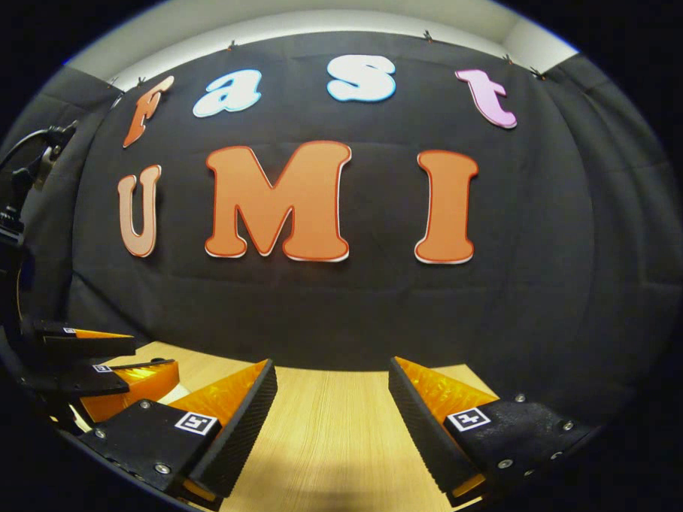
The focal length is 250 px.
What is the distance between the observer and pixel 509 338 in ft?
1.842

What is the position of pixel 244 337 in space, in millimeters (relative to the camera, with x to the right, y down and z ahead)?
(-262, 251, 587)

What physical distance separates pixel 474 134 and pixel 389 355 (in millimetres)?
700

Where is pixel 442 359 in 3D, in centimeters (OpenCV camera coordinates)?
(29.1, 32.7, 58.7)

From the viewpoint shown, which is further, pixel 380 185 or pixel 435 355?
pixel 435 355

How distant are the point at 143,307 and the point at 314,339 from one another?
0.567 m

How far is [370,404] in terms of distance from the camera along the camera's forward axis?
46.0 cm

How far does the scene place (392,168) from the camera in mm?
497

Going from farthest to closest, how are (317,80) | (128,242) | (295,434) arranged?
(128,242)
(317,80)
(295,434)

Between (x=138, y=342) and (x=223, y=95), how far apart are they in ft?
3.051

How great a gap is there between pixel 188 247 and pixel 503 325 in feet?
2.936

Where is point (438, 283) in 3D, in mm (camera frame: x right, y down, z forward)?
(229, 73, 539)

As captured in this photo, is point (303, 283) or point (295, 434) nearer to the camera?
point (295, 434)

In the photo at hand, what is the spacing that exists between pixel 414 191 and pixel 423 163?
0.267ft

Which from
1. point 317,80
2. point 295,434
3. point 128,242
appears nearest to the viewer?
point 295,434

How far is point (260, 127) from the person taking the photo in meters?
0.490

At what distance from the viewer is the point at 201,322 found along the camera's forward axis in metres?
0.579

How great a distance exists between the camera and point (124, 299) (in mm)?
566

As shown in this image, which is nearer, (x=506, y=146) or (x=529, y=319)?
(x=506, y=146)

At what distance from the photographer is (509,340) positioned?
1.843 ft

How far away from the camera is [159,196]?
51.1cm

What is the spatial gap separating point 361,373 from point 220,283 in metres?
0.472

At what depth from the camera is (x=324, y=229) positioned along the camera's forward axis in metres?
0.512
